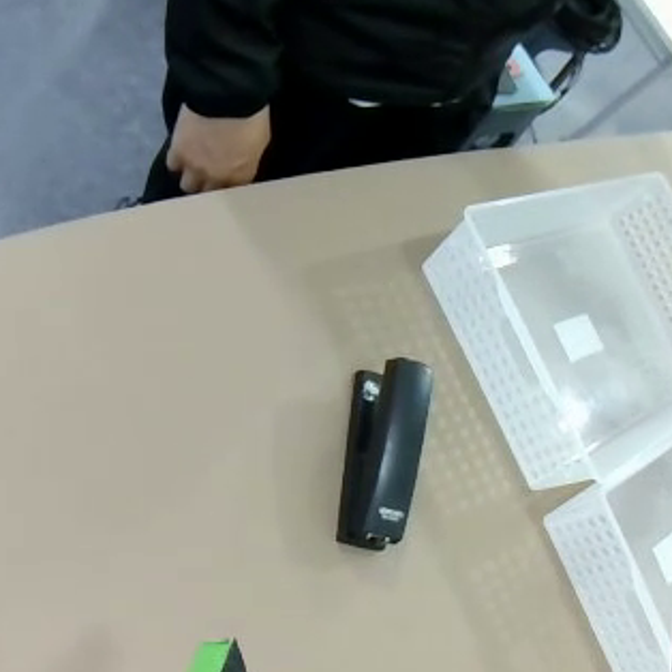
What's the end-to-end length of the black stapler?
11.6cm
